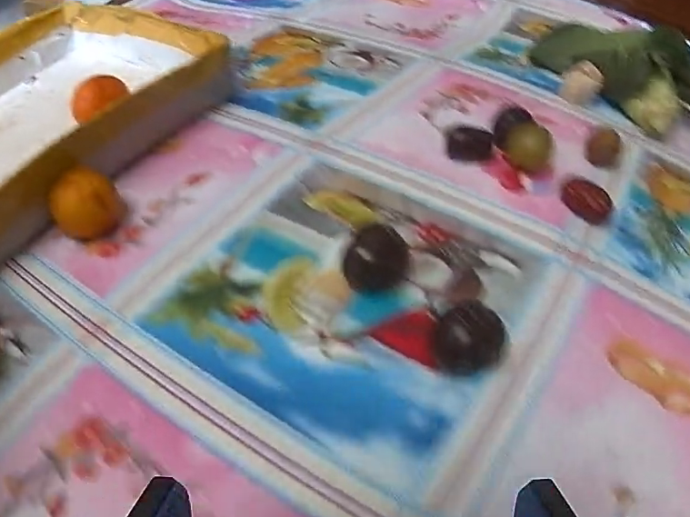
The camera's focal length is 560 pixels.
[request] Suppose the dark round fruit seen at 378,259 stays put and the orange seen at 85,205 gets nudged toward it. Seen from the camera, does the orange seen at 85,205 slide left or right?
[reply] right
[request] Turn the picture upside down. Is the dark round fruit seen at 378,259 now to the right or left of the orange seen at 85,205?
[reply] left
